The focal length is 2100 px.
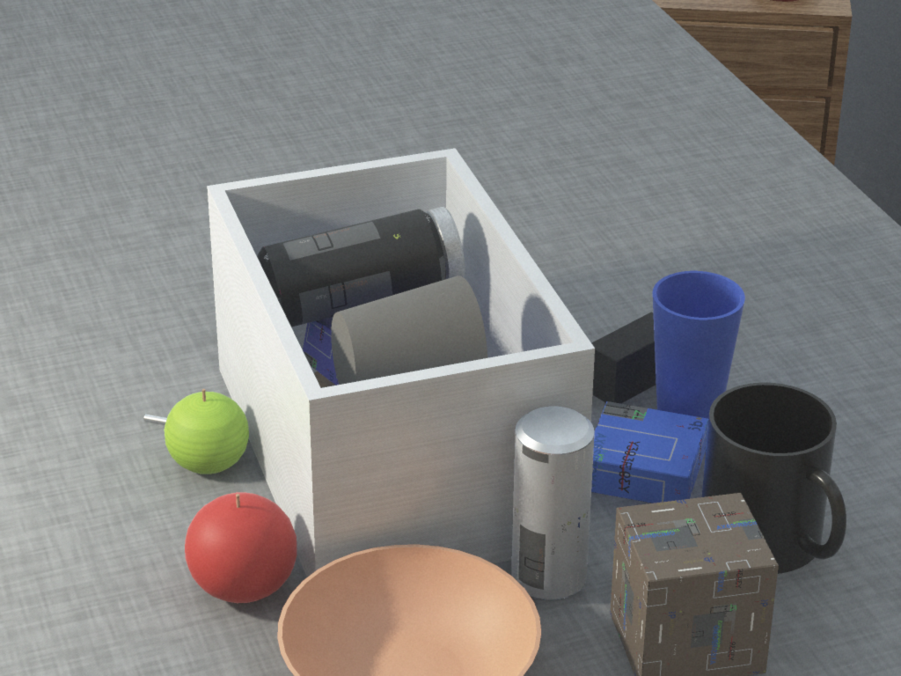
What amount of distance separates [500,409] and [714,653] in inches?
8.49

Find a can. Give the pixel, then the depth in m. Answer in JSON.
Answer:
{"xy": [552, 502], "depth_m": 1.408}

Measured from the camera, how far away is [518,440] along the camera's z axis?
1400 millimetres

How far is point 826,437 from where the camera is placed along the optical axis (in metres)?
1.482

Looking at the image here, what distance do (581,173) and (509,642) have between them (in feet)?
2.257

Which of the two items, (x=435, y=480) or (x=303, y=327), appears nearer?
(x=435, y=480)

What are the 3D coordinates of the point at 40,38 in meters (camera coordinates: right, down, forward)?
(-0.433, -0.317, 2.216)

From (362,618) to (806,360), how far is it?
19.11 inches

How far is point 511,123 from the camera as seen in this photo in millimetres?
2059

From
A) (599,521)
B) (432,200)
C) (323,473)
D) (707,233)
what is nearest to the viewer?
(323,473)

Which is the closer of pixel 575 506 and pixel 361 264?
pixel 575 506

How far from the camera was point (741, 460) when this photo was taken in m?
1.441

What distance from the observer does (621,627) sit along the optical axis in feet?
4.654

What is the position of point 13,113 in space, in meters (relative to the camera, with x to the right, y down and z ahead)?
(-0.432, -0.222, 2.073)

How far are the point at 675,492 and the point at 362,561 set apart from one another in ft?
0.830

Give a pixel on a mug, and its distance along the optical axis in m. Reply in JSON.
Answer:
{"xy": [778, 478], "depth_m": 1.439}

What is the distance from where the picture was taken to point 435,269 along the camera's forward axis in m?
1.567

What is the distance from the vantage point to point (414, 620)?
143.1 cm

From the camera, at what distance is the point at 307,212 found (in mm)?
1632
